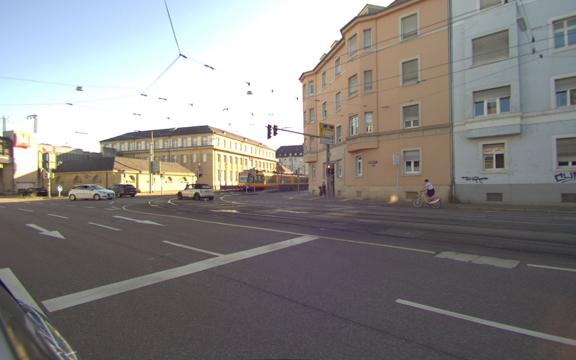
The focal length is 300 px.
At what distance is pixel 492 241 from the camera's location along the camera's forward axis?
23.5 feet

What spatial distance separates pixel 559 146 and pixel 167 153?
72.5 m

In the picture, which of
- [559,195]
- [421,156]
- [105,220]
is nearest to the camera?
[105,220]

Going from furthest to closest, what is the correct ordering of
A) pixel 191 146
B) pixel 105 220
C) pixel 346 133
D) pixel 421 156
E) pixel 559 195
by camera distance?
pixel 191 146 → pixel 346 133 → pixel 421 156 → pixel 559 195 → pixel 105 220

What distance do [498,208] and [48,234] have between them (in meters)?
22.0

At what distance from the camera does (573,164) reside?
669 inches

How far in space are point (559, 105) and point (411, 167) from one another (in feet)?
35.3

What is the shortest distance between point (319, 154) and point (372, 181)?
1145 cm

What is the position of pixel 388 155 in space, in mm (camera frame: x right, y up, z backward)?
(8324, 1784, -23875)

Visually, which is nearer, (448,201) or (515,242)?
(515,242)

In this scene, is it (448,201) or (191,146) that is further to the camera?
(191,146)

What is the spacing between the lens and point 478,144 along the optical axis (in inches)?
782

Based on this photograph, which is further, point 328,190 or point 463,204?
point 328,190

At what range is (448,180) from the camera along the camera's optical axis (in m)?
21.0

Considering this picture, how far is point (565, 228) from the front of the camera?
9.30 meters

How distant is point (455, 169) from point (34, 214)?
83.6 ft

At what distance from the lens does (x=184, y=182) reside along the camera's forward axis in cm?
6133

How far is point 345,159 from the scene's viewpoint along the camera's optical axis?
95.1ft

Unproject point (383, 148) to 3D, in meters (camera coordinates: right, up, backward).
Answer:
(8.07, 2.40, -24.08)

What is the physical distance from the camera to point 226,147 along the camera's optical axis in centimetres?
7608

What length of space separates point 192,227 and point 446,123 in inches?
749

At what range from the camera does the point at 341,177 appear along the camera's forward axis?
30.2m

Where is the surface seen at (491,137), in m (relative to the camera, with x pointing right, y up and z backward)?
(13.28, 2.57, -19.09)
